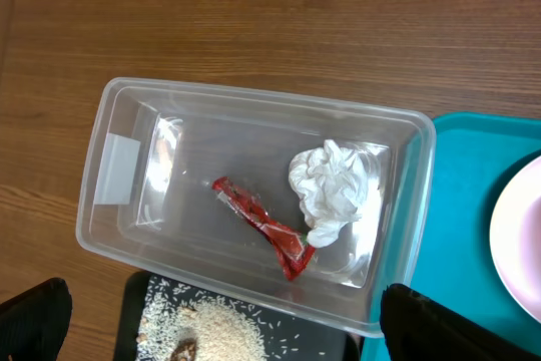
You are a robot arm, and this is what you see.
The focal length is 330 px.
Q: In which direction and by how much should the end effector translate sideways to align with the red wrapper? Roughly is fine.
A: 7 cm to the right
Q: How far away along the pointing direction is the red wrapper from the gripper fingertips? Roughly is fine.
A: 22 cm
